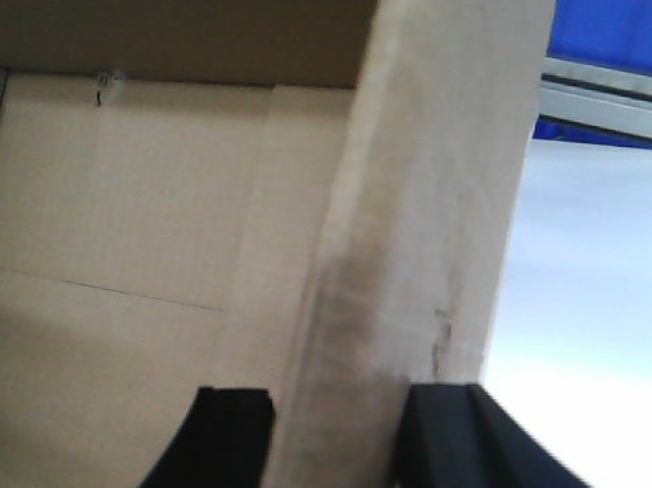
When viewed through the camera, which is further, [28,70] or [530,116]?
[28,70]

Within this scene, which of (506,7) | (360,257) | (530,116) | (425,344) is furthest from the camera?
(530,116)

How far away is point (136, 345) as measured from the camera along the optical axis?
0.374 meters

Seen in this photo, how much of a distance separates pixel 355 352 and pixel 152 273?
1.030 feet

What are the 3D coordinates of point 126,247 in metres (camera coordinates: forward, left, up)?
(0.390, 0.119, -0.002)

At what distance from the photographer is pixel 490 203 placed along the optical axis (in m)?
0.178

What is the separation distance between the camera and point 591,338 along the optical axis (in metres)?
0.573

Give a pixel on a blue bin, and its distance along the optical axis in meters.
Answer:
(650,13), 0.792 meters

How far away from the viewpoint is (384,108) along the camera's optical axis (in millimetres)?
92

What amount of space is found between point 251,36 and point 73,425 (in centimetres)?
24.0

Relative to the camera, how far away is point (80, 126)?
417 millimetres

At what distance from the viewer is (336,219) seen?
0.088 m

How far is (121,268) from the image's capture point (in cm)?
39.0

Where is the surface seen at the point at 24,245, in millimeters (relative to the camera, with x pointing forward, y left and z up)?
(416, 190, -1)

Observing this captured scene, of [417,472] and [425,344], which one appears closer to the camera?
[417,472]

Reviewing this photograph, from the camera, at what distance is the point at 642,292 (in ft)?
1.943

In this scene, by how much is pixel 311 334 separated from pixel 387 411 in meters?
0.021

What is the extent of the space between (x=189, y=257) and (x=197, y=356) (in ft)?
0.184
